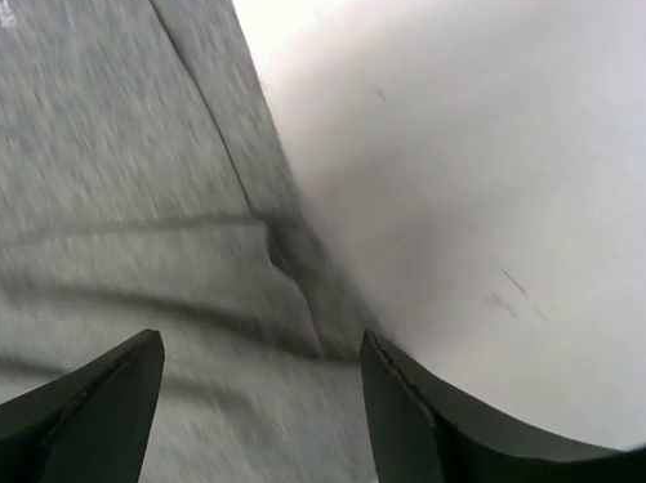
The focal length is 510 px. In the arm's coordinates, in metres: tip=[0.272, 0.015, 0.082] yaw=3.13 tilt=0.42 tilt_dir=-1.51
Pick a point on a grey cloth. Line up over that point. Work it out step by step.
Grey cloth: pixel (80, 186)
Going straight down, the gripper lands at: (273, 253)
Error right in the image ≈ -0.076 m
Error up in the image ≈ 0.027 m
Image right, in the arm's axes = (cos(yaw), sin(yaw)) = (cos(3.13), sin(3.13)) = (-1.000, 0.012)
Image up, in the arm's axes = (-sin(yaw), cos(yaw)) = (-0.012, -1.000)
Move = error right × image right + error up × image up = -0.076 × (-1.000, 0.012) + 0.027 × (-0.012, -1.000) = (0.076, -0.028) m
Goal = tip + move = (0.272, 0.015) + (0.076, -0.028) = (0.348, -0.013) m
Distance to move = √(0.076² + (-0.028)²) = 0.081 m
Lined up before the move (within 0.02 m)? 0.081 ≥ 0.02, so no
